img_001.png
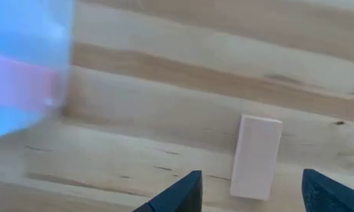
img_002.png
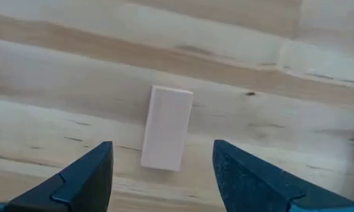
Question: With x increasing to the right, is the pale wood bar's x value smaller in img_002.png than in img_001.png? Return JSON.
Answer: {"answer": "yes"}

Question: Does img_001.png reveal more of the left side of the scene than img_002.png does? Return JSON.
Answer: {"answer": "yes"}

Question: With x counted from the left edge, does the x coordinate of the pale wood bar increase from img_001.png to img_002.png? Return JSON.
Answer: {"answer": "no"}

